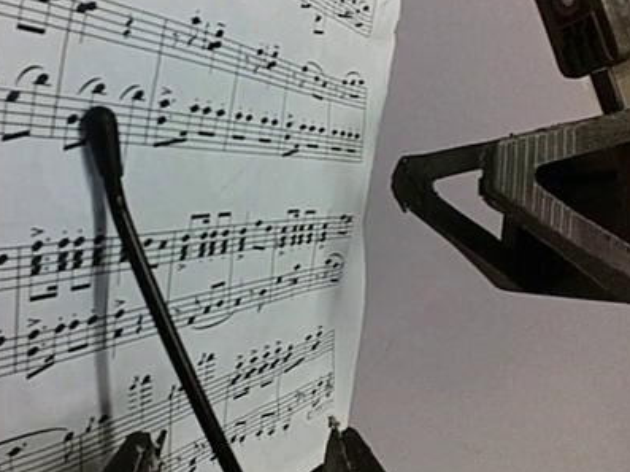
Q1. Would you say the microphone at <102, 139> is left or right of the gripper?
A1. To line up with the microphone at <102, 139>, the gripper must shift left.

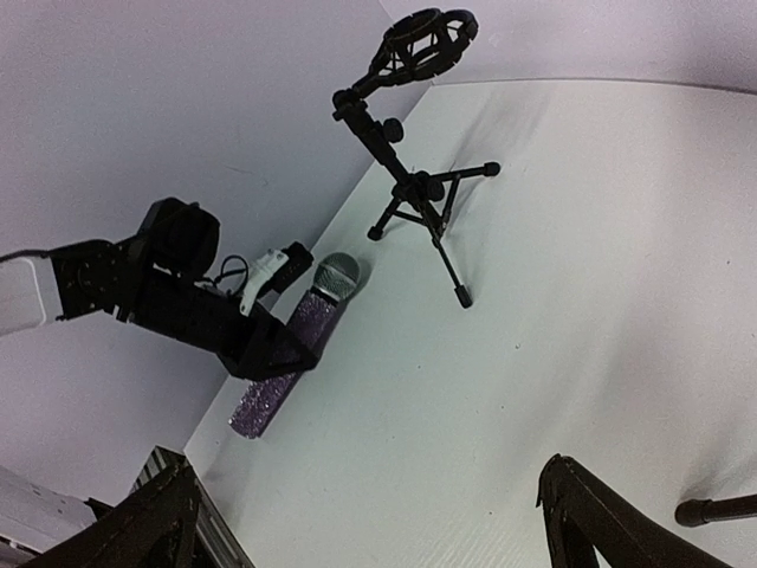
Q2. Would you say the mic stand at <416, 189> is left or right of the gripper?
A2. To line up with the mic stand at <416, 189>, the gripper must shift right.

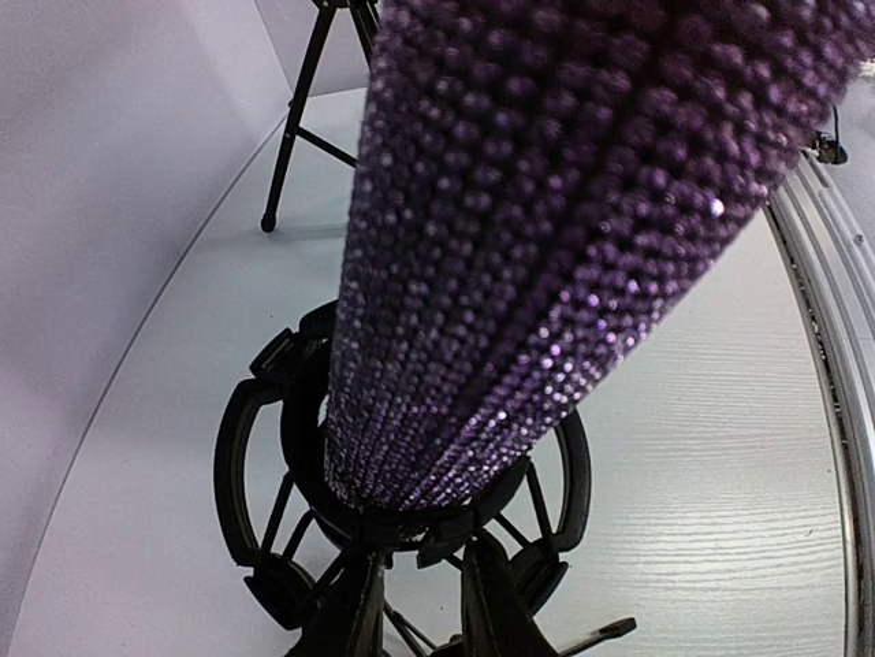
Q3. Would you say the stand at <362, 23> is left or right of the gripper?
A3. To line up with the stand at <362, 23>, the gripper must shift left.

